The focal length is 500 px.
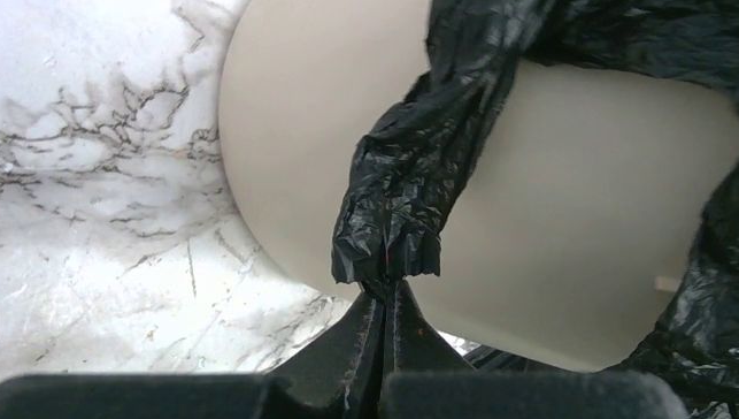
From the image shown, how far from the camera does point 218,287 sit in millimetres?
267

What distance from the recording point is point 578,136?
0.133m

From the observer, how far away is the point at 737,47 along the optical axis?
0.346 feet

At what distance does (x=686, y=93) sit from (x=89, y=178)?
0.717 feet

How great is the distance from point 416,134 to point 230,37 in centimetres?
17.4

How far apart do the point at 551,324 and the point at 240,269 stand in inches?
6.96

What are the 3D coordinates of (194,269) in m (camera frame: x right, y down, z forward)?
(-0.087, 0.030, 0.255)

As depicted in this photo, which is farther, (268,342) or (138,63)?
(268,342)

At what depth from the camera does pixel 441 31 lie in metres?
0.130

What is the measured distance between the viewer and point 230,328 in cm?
27.3

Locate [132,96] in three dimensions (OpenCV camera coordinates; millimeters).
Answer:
(-102, -49, 227)

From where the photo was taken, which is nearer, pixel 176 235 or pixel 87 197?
pixel 87 197

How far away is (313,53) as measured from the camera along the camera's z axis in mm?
202

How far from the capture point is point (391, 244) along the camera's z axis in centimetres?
12.4

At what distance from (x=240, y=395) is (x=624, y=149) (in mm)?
125

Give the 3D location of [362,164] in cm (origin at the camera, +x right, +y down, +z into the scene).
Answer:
(-0.1, -1.1, 12.7)

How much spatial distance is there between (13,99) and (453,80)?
0.548ft

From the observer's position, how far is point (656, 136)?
0.405ft

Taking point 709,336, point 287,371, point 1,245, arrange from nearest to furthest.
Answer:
point 287,371
point 709,336
point 1,245

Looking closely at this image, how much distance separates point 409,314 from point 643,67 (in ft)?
0.276

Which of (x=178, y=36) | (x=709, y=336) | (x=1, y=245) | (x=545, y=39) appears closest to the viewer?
(x=709, y=336)

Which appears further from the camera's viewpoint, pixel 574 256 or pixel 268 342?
pixel 268 342

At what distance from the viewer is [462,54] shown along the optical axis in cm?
12.6
